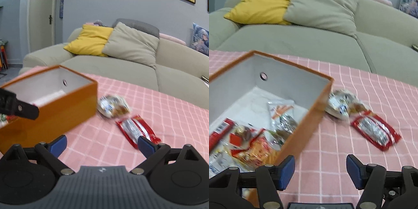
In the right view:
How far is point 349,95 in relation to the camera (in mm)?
392

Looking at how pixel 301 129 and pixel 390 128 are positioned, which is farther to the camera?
pixel 390 128

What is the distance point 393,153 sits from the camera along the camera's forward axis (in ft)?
1.156

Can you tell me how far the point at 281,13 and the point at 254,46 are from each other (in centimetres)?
34.1

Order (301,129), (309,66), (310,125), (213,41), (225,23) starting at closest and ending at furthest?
(301,129)
(310,125)
(309,66)
(213,41)
(225,23)

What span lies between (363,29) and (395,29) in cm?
29.0

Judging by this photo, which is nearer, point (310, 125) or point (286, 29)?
point (310, 125)

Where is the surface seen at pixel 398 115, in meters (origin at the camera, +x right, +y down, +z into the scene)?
(0.263, 0.029, 0.459)

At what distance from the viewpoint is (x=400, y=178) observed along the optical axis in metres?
0.080

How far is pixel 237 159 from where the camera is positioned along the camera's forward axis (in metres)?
0.242

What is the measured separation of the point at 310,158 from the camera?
31.5 centimetres

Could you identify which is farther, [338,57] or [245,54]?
[338,57]

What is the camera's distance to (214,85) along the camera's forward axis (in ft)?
0.974

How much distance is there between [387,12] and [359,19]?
279mm

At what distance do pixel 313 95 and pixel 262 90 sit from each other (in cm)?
15.3

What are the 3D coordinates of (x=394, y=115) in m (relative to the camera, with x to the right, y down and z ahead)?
(0.247, 0.030, 0.455)

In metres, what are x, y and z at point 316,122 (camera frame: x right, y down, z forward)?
(0.005, 0.037, 0.334)

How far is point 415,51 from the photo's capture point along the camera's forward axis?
3.485 ft

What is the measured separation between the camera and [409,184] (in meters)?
0.065

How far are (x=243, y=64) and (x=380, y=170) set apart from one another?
366 millimetres

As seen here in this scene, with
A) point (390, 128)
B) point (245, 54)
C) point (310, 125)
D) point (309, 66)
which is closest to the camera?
point (310, 125)

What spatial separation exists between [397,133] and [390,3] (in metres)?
1.287

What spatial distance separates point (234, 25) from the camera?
821 millimetres
